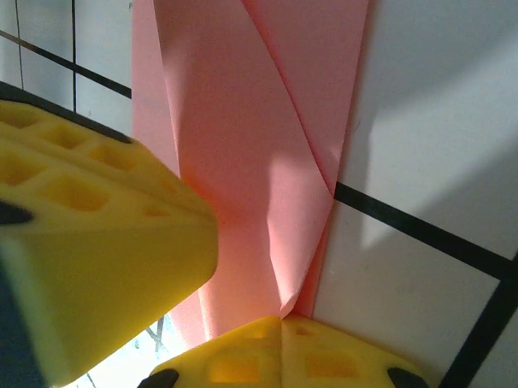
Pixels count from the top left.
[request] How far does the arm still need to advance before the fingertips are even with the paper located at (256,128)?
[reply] Approximately 1.9 centimeters.
